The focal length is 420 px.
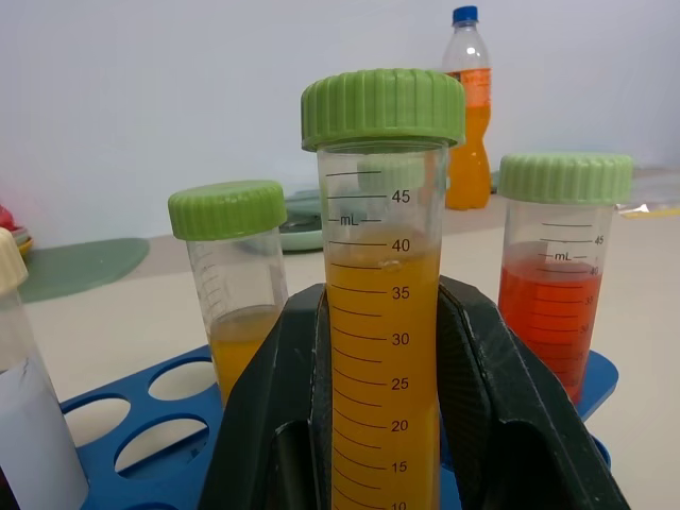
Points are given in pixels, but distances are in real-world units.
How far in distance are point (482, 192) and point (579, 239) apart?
462 mm

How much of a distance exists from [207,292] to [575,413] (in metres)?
0.10

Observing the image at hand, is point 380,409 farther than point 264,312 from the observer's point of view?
No

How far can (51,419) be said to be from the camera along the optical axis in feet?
0.37

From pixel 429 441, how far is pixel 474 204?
49.9 centimetres

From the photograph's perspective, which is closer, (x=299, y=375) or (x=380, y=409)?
(x=299, y=375)

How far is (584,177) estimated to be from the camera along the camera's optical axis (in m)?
0.11

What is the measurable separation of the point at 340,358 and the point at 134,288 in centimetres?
36.2

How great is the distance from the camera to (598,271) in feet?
0.40

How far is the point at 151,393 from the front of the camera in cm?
18.3

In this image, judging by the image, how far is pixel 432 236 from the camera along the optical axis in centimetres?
8.6

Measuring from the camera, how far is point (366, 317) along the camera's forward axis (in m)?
0.09

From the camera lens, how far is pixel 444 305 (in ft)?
0.28

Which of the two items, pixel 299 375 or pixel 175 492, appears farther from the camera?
pixel 175 492

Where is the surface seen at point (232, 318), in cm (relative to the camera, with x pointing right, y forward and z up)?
(-3.3, 13.0, -1.9)

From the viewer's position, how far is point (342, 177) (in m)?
0.08

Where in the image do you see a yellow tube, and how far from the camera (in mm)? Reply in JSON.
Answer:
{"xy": [383, 319], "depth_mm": 84}

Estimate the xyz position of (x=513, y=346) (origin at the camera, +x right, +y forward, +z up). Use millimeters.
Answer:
(28, 68, -14)
